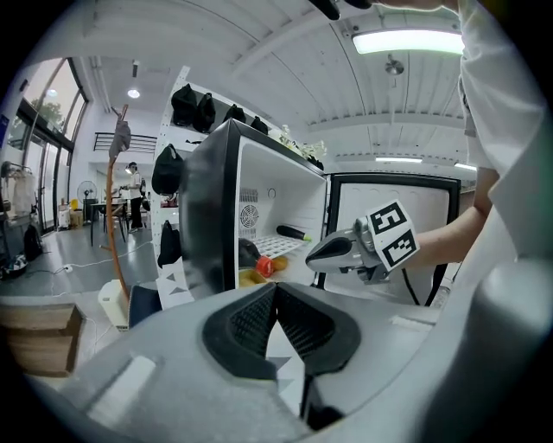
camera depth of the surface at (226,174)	7 inches
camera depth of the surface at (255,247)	10 inches
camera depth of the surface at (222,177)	7 inches
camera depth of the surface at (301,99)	70 inches
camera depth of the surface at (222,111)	30 inches
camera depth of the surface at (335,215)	17 inches
